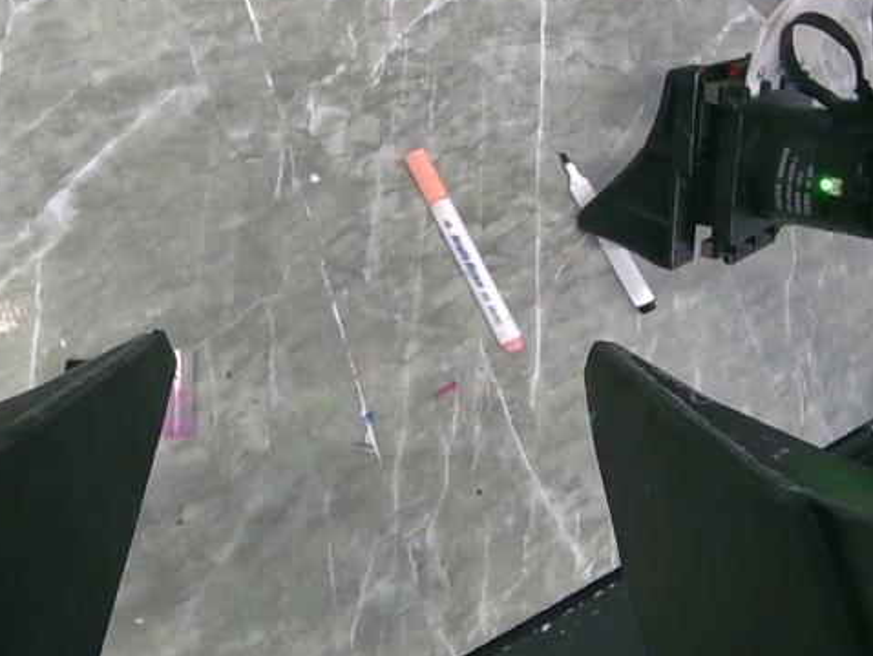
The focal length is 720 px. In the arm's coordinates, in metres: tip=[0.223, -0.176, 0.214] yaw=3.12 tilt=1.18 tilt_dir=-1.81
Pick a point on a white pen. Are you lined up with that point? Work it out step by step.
White pen: at (581, 190)
Spot straight below the gripper: (196, 403)
Error right in the image ≈ 0.221 m
Error up in the image ≈ 0.138 m
Image right, in the arm's axes = (cos(yaw), sin(yaw)) = (cos(3.12), sin(3.12)) = (-1.000, 0.022)
Image up, in the arm's axes = (-sin(yaw), cos(yaw)) = (-0.022, -1.000)
Move = error right × image right + error up × image up = 0.221 × (-1.000, 0.022) + 0.138 × (-0.022, -1.000) = (-0.224, -0.133) m
Target = tip + move = (0.223, -0.176) + (-0.224, -0.133) = (-0.001, -0.309) m
Length of the move = √((-0.224)² + (-0.133)²) = 0.261 m
Lined up (within 0.02 m)? 0.261 ≥ 0.02, so no
